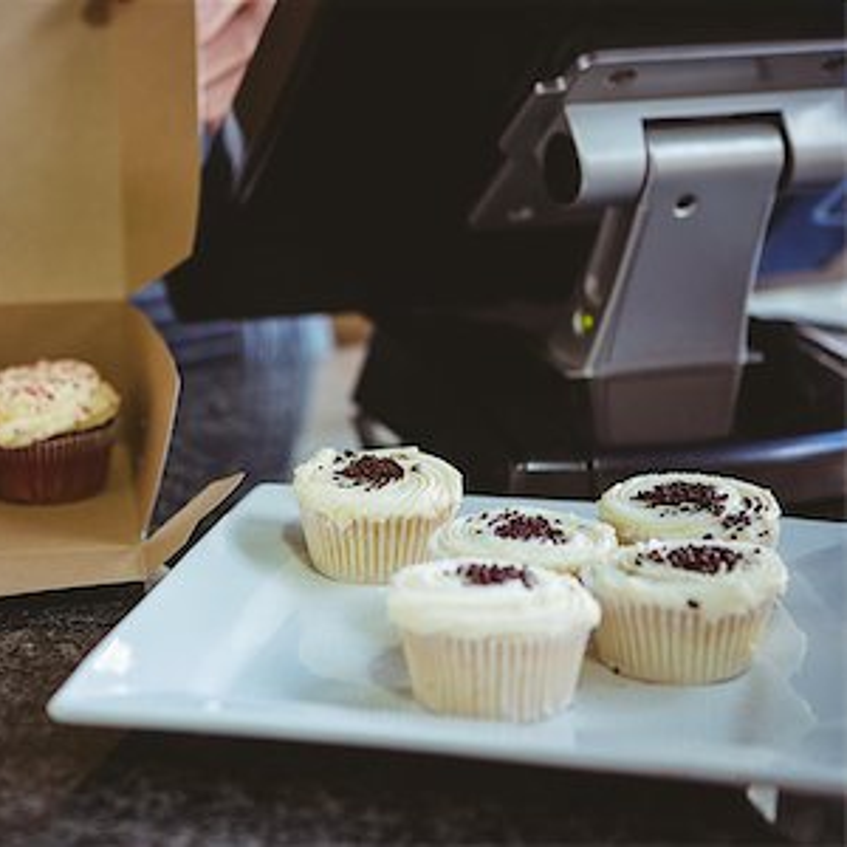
> narrower than 3cm, the cupcake with white frosting @ (492, 636)? Yes or no?
No
> Give me the range from the camera to the cupcake with white frosting @ (492, 636). Answer in a sentence.
Measured from the camera, the cupcake with white frosting @ (492, 636) is 91.7cm away.
